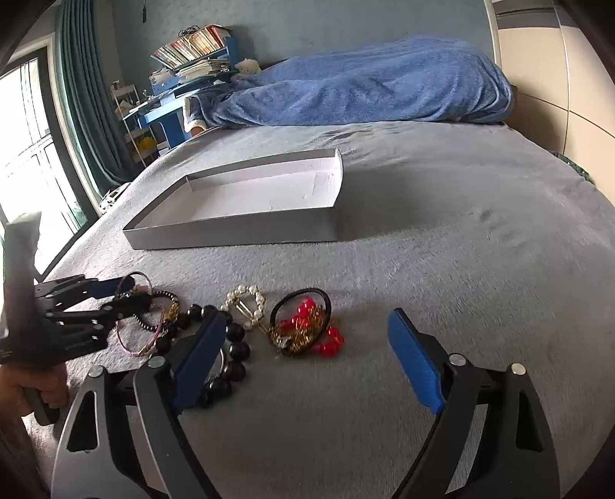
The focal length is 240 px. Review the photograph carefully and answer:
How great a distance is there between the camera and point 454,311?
0.458 feet

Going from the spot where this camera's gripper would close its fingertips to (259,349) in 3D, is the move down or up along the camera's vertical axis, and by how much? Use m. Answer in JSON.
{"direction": "down", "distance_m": 0.030}

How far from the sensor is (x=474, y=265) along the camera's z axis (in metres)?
0.165

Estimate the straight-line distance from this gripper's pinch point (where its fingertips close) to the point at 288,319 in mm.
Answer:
39

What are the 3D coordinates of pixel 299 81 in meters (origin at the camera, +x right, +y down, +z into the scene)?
(-0.022, -0.701, 0.790)

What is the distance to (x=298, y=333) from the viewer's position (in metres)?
0.148

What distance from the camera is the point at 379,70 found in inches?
27.19

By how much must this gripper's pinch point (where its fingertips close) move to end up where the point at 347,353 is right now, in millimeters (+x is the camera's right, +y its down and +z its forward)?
(26, 27, 7)

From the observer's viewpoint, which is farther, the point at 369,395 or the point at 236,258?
the point at 236,258

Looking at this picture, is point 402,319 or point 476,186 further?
point 476,186

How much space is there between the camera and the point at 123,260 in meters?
0.272

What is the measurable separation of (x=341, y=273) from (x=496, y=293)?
133 millimetres

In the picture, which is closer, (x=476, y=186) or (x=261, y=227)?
(x=261, y=227)

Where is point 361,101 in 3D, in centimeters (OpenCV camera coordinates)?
(20.2, -53.3, 70.0)

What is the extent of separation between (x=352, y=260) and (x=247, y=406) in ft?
0.460

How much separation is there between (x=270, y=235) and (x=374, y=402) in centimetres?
17.1

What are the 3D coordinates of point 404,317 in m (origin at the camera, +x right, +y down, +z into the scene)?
(0.046, 0.030, 0.099)

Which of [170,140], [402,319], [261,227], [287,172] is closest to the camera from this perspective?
[402,319]

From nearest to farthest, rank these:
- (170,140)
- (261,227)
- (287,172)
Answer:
(261,227) < (287,172) < (170,140)

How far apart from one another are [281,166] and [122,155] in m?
2.039

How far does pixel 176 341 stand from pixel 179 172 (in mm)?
547

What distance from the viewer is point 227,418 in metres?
0.111

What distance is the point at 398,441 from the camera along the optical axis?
0.086 meters

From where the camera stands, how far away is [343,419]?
10.4cm

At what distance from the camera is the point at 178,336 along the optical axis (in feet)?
0.532

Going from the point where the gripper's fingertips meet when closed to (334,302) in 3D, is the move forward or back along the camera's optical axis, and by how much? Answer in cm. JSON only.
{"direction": "forward", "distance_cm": 4.0}

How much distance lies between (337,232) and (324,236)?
0.82 inches
